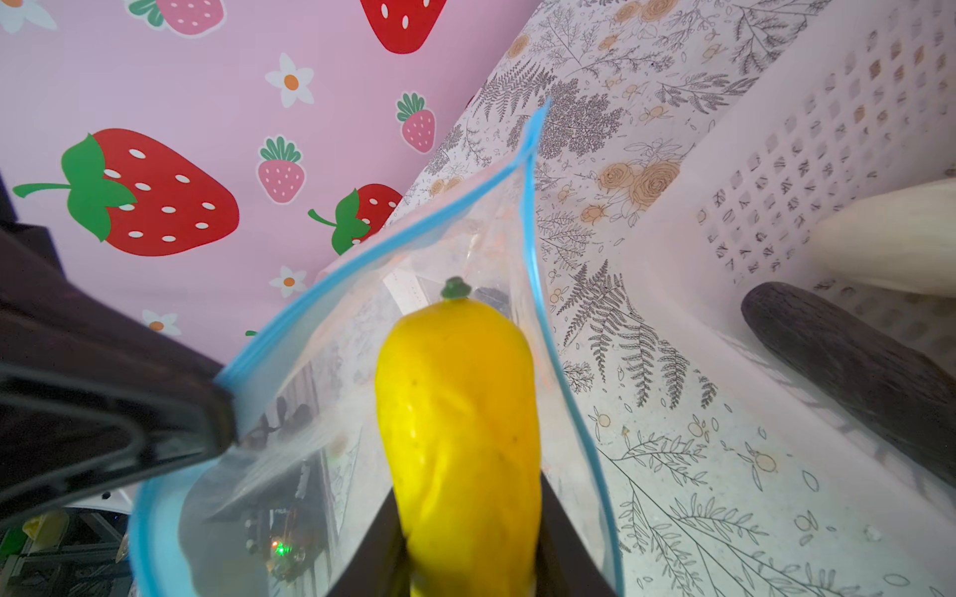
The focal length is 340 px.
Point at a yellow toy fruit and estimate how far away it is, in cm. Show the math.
Position in the image: (457, 413)
Edges: (384, 446), (539, 432)
Size in the image = √((539 − 384)² + (446 − 432)²) = 156 px
Real size ≈ 3.3 cm
Depth = focal length × real size ÷ size in the image = 340 × 3.3 ÷ 156 = 7.2 cm
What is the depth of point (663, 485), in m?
0.209
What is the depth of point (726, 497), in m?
0.189
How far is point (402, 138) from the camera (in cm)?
59.5
